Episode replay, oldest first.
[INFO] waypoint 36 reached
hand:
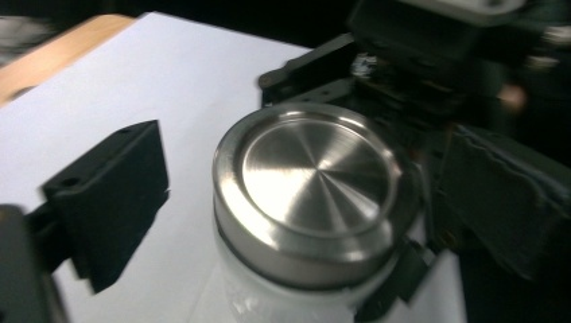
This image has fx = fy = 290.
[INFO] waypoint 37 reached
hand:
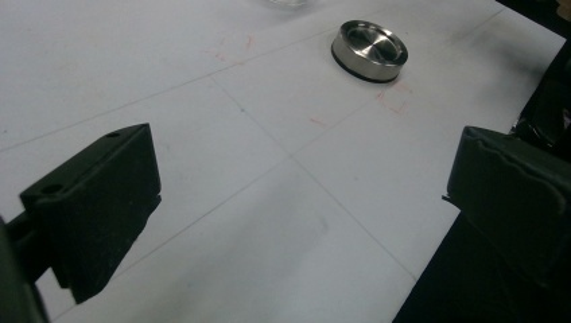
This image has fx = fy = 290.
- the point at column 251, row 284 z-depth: 14 cm
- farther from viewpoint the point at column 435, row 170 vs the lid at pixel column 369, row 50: the lid at pixel column 369, row 50
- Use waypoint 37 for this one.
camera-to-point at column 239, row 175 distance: 18 cm
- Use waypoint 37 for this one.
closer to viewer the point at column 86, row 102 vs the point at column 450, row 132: the point at column 86, row 102
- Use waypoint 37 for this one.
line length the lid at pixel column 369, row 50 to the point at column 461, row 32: 22 cm
